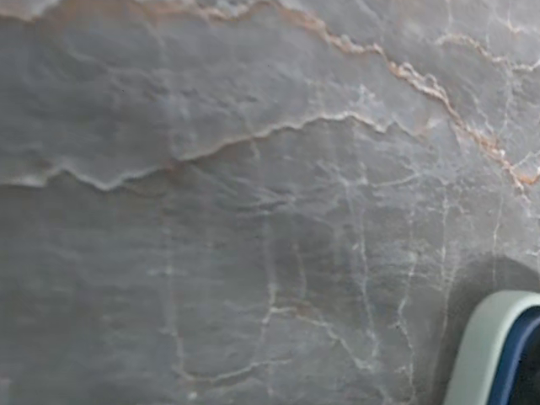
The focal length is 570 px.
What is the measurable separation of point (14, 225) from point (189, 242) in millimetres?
22

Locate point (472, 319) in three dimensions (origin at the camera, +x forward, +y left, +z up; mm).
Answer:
(119, -45, -25)

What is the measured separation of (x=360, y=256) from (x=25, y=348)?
53 mm

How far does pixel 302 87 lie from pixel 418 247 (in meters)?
0.038

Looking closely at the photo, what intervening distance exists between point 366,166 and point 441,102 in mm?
24

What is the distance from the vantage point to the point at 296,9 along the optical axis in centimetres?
10.4

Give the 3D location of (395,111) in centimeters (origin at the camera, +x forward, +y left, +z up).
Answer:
(11.2, -2.5, 1.7)

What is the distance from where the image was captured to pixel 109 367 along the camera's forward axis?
0.091 meters

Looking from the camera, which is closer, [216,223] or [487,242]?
[216,223]

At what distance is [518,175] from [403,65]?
4.0cm

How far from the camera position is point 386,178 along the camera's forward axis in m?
0.111

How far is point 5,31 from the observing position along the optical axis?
0.088 m

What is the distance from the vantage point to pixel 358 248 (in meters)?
0.109

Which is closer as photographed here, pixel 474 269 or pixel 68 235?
pixel 68 235

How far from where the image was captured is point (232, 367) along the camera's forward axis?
9.8 centimetres

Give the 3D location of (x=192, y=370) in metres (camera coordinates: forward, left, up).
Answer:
(0.096, 0.011, -0.025)

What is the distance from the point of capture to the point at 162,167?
95 mm

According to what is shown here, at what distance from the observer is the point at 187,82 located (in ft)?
0.316

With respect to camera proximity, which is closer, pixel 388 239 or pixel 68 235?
pixel 68 235

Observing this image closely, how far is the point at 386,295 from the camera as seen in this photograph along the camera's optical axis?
111 millimetres
